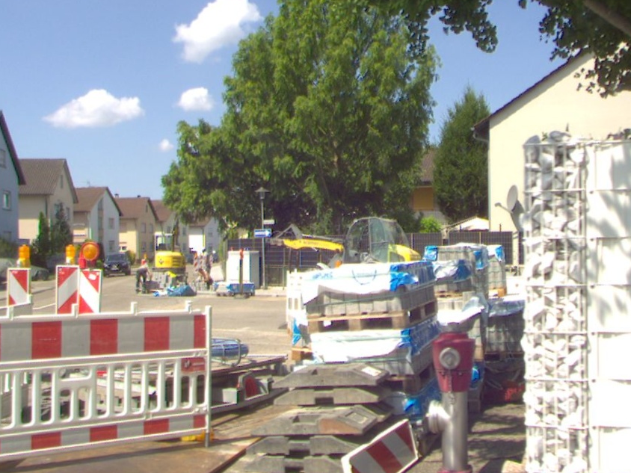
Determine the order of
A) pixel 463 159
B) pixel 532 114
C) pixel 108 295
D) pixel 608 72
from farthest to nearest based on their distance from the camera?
1. pixel 463 159
2. pixel 532 114
3. pixel 108 295
4. pixel 608 72

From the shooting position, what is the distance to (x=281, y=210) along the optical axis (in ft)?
123

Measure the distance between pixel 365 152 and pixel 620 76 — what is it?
24.4 m

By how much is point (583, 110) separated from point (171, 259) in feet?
66.3

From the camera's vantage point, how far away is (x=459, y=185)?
134 feet

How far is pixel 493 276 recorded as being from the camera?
11621 millimetres

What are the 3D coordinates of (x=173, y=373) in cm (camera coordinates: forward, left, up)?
(607, 117, -110)

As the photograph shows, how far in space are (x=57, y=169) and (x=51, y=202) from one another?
4.09 meters

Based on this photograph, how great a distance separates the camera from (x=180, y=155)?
117 feet

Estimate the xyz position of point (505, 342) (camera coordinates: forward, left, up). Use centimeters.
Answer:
(1007, -262, -141)

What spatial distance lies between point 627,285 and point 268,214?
3447 centimetres

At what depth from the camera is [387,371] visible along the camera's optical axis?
216 inches

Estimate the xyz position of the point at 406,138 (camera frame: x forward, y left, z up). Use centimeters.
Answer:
(3027, -376, 389)

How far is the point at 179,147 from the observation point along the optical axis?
114ft

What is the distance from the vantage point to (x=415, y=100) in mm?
29598

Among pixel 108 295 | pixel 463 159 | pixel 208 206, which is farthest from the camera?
pixel 463 159

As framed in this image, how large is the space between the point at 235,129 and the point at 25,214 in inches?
1550

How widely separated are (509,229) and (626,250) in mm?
26676

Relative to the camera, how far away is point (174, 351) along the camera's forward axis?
5714 millimetres

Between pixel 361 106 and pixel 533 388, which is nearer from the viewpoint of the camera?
pixel 533 388

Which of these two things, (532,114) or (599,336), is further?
(532,114)

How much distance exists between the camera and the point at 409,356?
5432mm

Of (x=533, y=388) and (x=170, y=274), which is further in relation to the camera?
(x=170, y=274)
